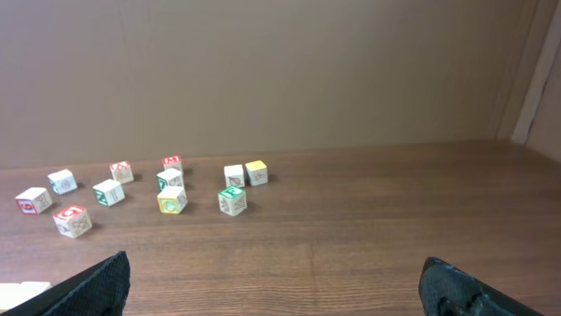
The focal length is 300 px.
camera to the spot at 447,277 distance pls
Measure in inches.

approximately 3.2 inches

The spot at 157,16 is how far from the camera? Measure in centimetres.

approximately 51.7 centimetres

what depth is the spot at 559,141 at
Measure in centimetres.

approximately 56.2 centimetres

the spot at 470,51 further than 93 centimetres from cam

no

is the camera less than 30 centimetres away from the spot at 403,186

no

